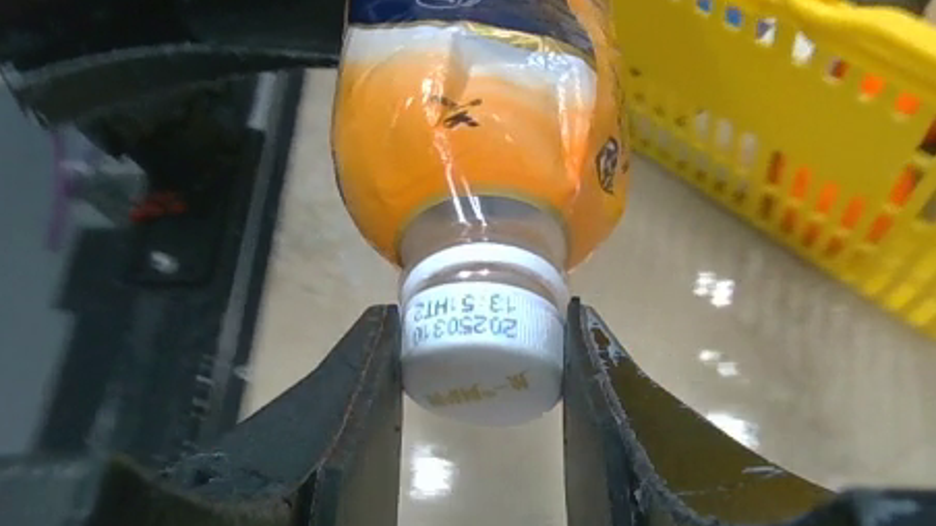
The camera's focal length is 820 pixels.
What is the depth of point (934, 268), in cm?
39.2
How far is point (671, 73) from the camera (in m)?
0.42
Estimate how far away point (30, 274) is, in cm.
58.6
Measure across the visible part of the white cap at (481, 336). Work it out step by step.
True span ~ 3.2 cm
Endpoints: (475, 422), (488, 243)
Span in the image = sqrt((488 - 475)**2 + (422 - 243)**2) = 179 px
